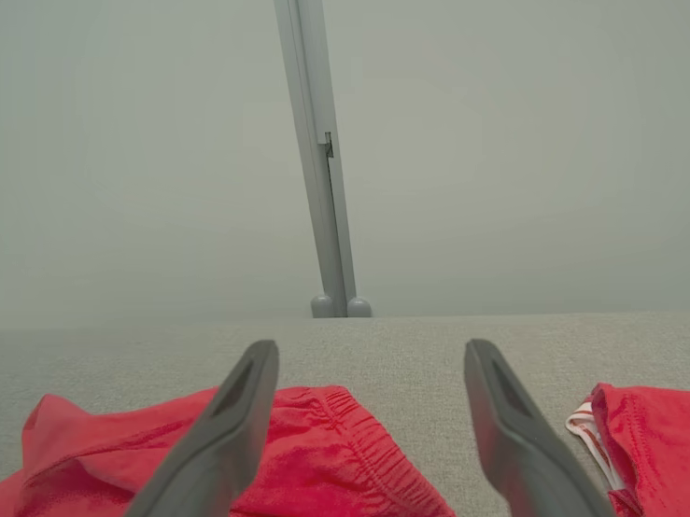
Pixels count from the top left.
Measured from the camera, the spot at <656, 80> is 57.0 cm away.
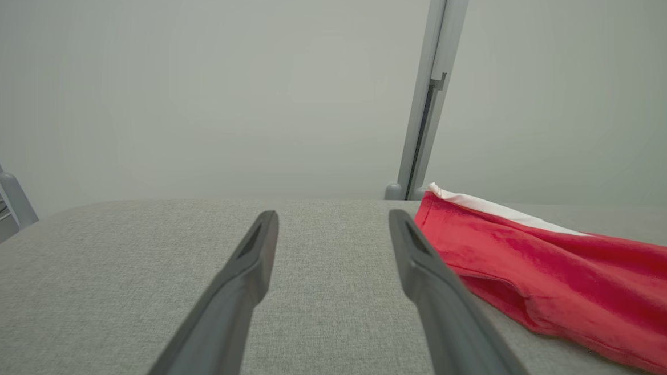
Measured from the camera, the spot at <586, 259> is 23.9 cm away.
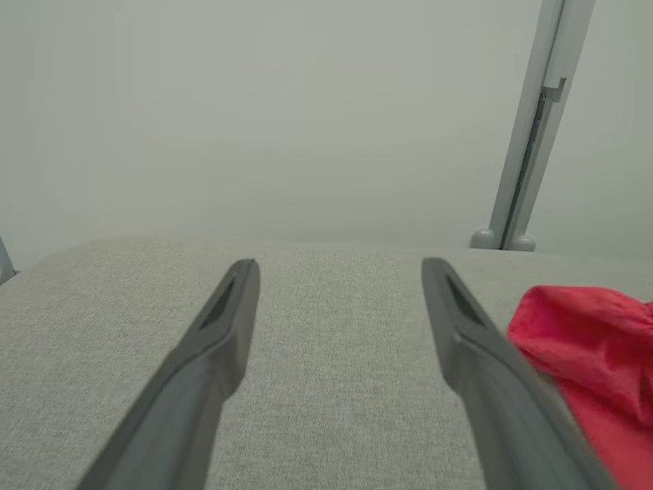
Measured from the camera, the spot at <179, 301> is 33.1 cm away.
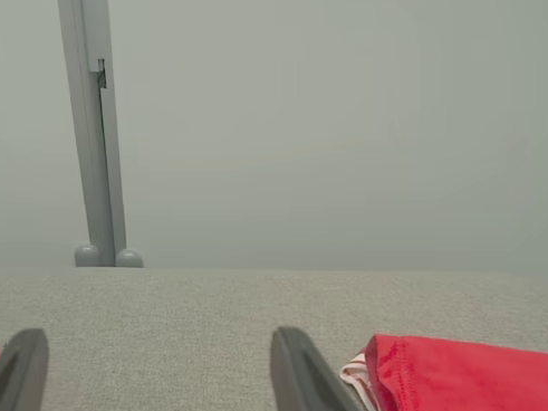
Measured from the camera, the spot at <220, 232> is 79.1 cm away.
